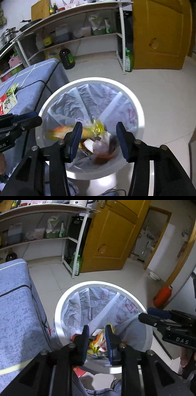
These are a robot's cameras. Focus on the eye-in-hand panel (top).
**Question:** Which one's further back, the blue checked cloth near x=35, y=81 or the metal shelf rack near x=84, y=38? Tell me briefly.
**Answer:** It's the metal shelf rack.

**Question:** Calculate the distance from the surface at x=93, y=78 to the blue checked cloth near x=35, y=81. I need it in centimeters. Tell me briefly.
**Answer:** Approximately 21.0 cm.

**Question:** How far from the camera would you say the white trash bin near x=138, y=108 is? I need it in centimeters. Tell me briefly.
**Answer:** Its depth is about 17.1 cm.

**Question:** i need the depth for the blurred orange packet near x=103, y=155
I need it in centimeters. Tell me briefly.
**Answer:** Roughly 22.6 cm from the viewpoint.

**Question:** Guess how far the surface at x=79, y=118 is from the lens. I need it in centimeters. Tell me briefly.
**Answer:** 32.6 cm or so.

